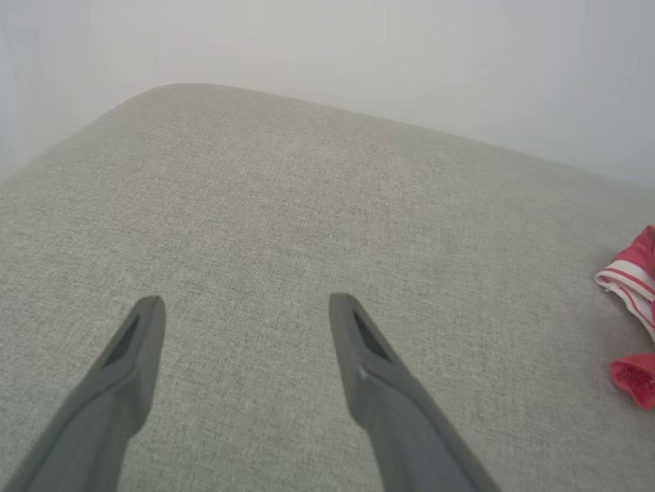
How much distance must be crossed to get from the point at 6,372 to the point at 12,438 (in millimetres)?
32

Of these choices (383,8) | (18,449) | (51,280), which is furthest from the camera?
(383,8)

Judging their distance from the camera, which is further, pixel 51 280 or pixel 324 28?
pixel 324 28

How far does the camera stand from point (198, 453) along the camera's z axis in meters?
0.172

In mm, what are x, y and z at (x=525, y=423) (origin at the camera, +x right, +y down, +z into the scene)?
(92, 84, 213)

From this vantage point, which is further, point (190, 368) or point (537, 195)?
point (537, 195)

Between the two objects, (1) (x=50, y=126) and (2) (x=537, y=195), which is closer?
(2) (x=537, y=195)

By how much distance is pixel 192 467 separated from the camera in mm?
169

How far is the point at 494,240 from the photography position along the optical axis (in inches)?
12.13

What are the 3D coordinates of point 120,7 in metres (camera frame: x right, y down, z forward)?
(-0.306, -0.359, 0.566)

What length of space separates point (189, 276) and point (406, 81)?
1.605 ft

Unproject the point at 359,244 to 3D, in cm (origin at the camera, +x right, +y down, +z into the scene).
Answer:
(2.0, -0.1, 27.8)

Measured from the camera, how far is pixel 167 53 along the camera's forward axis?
0.605 m

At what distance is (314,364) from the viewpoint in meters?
0.210

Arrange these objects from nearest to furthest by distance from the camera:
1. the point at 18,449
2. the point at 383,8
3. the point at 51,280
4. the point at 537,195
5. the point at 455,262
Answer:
the point at 18,449
the point at 51,280
the point at 455,262
the point at 537,195
the point at 383,8

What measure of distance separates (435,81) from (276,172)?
375 mm

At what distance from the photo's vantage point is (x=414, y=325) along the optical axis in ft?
0.784

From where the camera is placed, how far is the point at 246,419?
0.185 m

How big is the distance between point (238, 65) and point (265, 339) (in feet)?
1.702

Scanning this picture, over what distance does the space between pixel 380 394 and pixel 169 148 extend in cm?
31.6

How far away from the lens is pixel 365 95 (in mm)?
621

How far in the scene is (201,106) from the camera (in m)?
0.423

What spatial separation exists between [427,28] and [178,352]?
1.767ft
